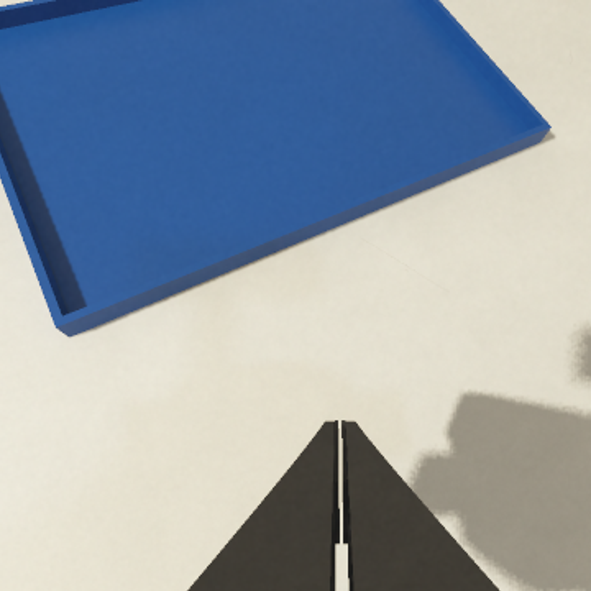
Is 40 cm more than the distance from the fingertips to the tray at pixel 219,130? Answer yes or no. Yes
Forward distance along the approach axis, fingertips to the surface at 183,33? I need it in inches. 7 in
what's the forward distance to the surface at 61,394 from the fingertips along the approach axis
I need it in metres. 0.06 m
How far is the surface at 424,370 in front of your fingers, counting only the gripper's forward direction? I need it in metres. 0.08 m
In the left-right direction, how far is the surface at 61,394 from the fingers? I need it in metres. Left 0.10 m
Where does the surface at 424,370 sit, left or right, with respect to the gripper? Right
